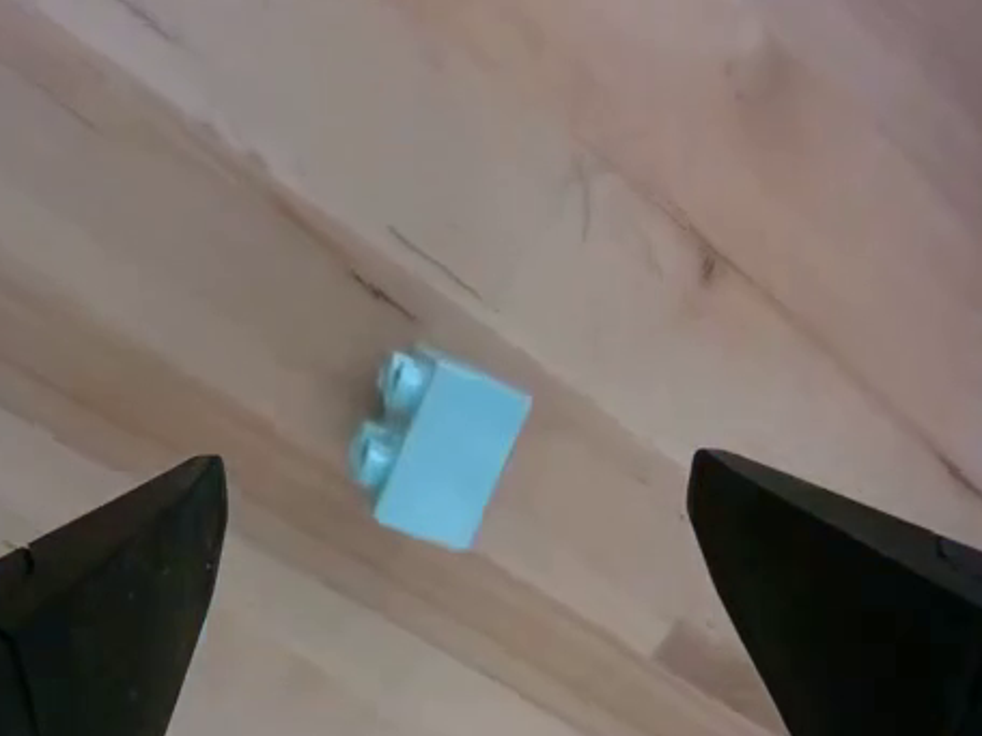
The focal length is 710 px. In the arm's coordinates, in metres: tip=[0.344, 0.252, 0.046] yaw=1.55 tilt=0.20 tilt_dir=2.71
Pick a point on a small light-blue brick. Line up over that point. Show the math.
Small light-blue brick: at (446, 446)
Going straight down, the gripper lands at: (461, 455)
Gap right in the image: about -0.003 m
Gap up in the image: about 0.002 m
Image right, in the arm's axes = (cos(yaw), sin(yaw)) = (cos(1.55), sin(1.55)) = (0.021, 1.000)
Image up, in the arm's axes = (-sin(yaw), cos(yaw)) = (-1.000, 0.021)
Move = gap right * image right + gap up * image up = -0.003 * (0.021, 1.000) + 0.002 * (-1.000, 0.021) = (-0.002, -0.003) m
Goal = tip + move = (0.344, 0.252) + (-0.002, -0.003) = (0.342, 0.249) m
Length of the move = sqrt((-0.002)^2 + (-0.003)^2) = 0.004 m
Already lined up (within 0.02 m)? 0.004 < 0.02, so yes
